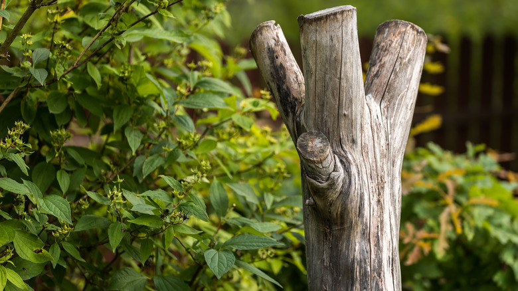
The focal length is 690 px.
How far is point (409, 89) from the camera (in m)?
1.034
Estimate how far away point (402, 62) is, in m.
1.031
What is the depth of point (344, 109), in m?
0.932
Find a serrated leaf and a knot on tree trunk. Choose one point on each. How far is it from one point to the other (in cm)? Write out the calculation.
Serrated leaf: pixel (250, 242), depth ≈ 95.4 cm
Knot on tree trunk: pixel (320, 166), depth ≈ 88.5 cm
Offset in the image plane ≈ 14.1 cm
Depth offset = 95.4 − 88.5 = 6.9 cm
Total distance = √(offset in the image plane² + depth offset²) = √(14.1² + 6.9²) = 15.7 cm
